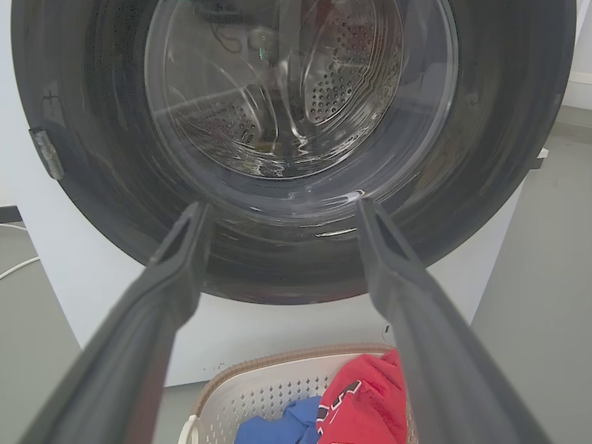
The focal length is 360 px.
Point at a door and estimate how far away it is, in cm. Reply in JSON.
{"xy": [82, 78], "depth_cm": 30.9}
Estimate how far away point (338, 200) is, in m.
0.448
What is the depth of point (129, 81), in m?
0.333
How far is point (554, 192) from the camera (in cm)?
112.4
